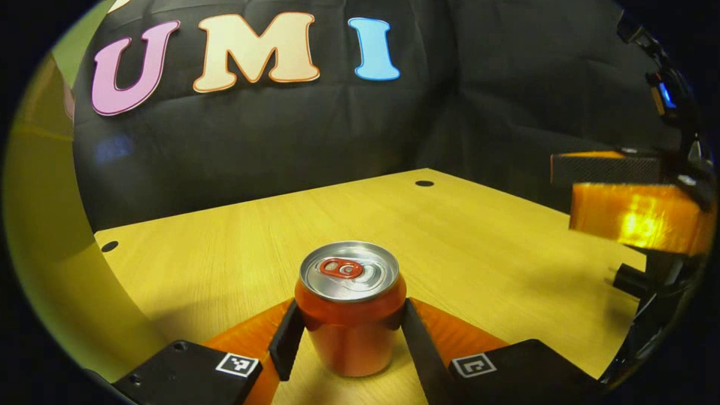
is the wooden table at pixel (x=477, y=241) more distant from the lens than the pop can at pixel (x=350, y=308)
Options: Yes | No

Yes

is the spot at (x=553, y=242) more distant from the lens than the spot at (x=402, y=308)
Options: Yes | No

Yes

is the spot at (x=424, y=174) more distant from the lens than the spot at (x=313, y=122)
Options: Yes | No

Yes

